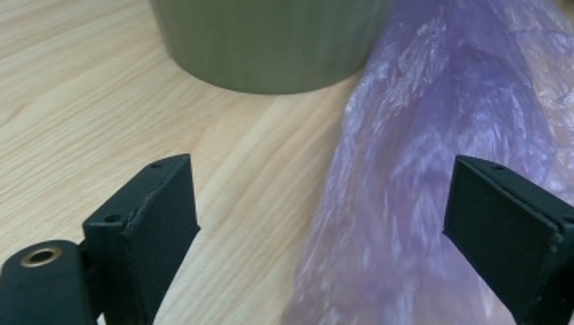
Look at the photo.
Measured in 3D, the distance from the point at [40, 194] to the point at [395, 197] is seventeen centimetres.
Measured in 3D, the distance from the point at [140, 213] to the point at [321, 96] is eighteen centimetres.
Measured in 3D, the distance from the point at [12, 175] to the point at [246, 276] is thirteen centimetres.
Between the point at [12, 175] and the point at [395, 197], the nearer to the camera turns out to be the point at [395, 197].
In this image, the depth of the point at [573, 280] is roughly six centimetres.
The estimated depth of the point at [246, 276] from the camera is fifteen centimetres.
